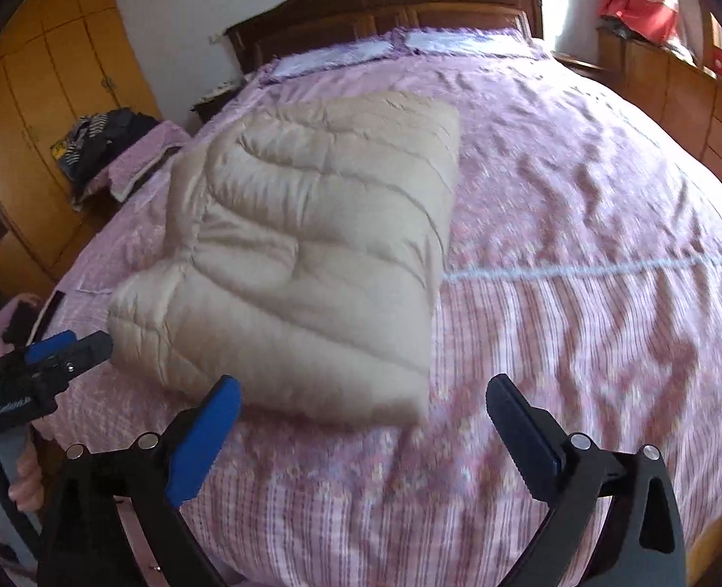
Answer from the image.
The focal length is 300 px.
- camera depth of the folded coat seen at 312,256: 15.8cm.
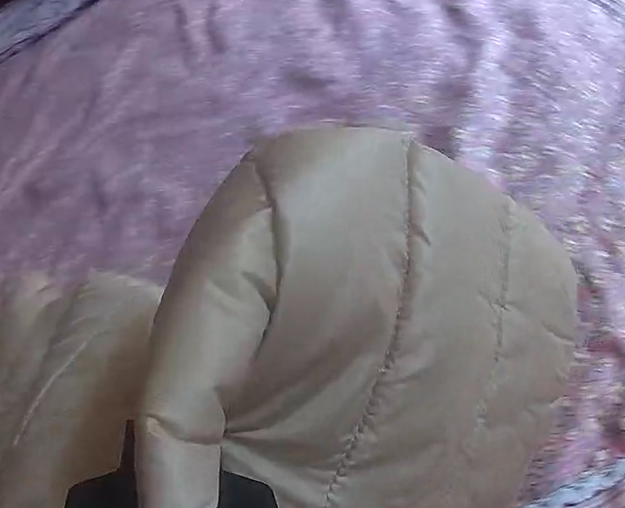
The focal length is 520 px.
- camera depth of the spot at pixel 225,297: 9.7cm.
